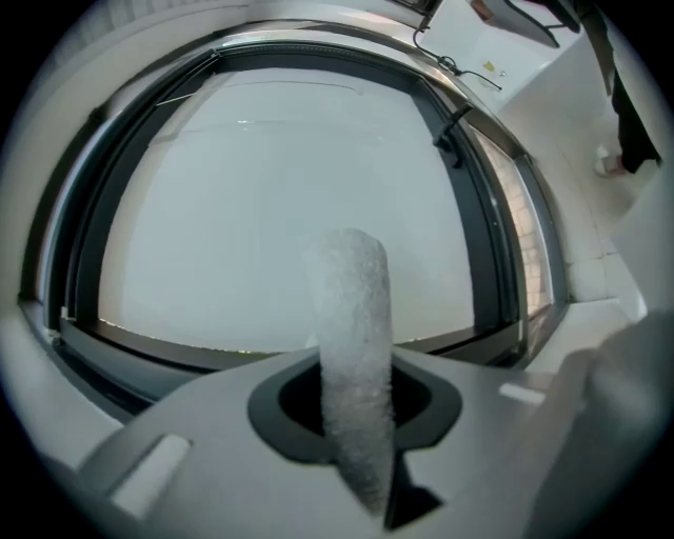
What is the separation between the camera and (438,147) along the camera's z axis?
275mm

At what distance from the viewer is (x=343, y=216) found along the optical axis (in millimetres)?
202

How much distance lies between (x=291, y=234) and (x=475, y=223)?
307 millimetres

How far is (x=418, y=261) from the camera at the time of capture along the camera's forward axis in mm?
210

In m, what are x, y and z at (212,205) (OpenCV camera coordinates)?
(-0.174, -0.083, 0.170)

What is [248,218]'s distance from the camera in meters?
0.176

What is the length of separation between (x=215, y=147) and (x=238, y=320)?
0.283 m

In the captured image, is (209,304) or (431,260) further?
(431,260)

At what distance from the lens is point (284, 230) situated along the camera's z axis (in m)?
0.183

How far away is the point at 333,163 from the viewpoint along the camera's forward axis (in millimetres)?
213

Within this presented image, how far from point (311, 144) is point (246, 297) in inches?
9.52

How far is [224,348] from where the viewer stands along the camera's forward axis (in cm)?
14.6

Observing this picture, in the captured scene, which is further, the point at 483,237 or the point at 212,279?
the point at 483,237

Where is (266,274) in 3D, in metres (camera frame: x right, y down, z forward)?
(-0.086, 0.008, 0.171)

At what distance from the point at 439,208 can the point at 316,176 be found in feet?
0.681

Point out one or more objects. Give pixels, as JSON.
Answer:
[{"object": "cloth", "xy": [355, 337]}]

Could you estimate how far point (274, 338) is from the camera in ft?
0.527
